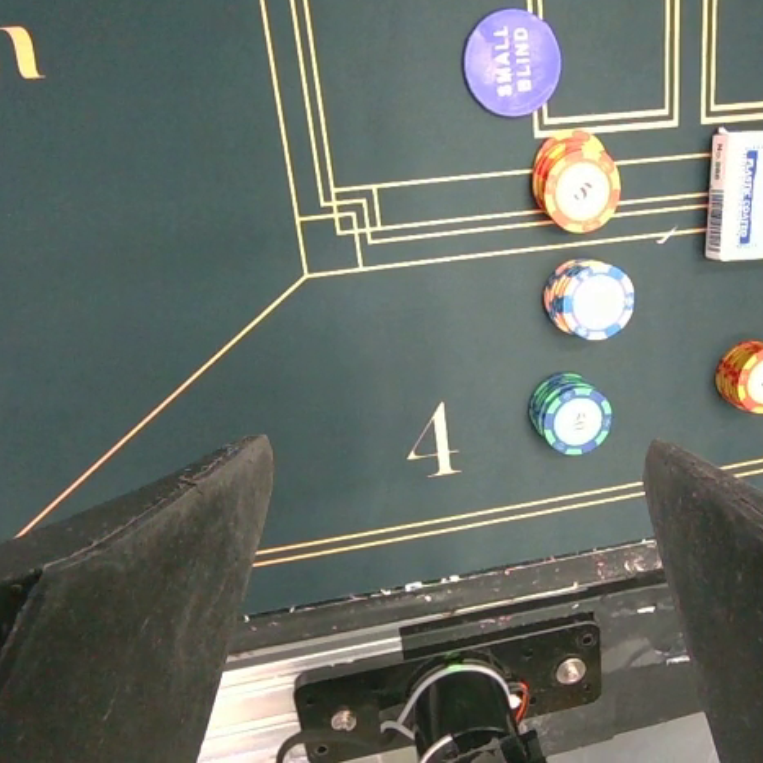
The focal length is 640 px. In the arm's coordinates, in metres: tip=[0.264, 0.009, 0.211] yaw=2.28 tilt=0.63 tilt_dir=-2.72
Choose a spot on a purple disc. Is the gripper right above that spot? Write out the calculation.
Purple disc: pixel (512, 59)
Spot straight below the gripper: (383, 309)
Error right in the image ~ 0.064 m
Error up in the image ~ 0.121 m
Image right, in the arm's axes = (cos(yaw), sin(yaw)) = (cos(2.28), sin(2.28)) = (-0.651, 0.759)
Image up, in the arm's axes = (-sin(yaw), cos(yaw)) = (-0.759, -0.651)
Move = error right * image right + error up * image up = 0.064 * (-0.651, 0.759) + 0.121 * (-0.759, -0.651) = (-0.134, -0.030) m
Goal = tip + move = (0.264, 0.009) + (-0.134, -0.030) = (0.130, -0.021) m
Length of the move = sqrt((-0.134)**2 + (-0.030)**2) = 0.137 m
Lined up (within 0.02 m)? 0.137 >= 0.02, so no
